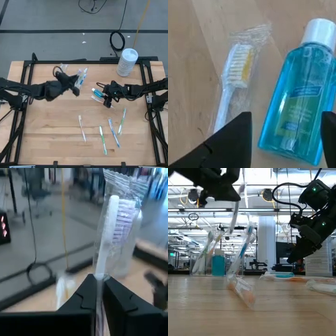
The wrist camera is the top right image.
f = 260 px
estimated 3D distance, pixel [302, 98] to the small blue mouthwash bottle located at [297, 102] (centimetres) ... 0.4
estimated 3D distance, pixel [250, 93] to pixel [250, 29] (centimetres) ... 5.1
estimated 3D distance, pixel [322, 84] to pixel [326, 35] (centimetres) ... 3.4
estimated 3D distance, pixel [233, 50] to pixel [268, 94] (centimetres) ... 3.7
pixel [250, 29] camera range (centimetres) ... 18.7
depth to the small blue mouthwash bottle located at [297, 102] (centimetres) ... 14.3
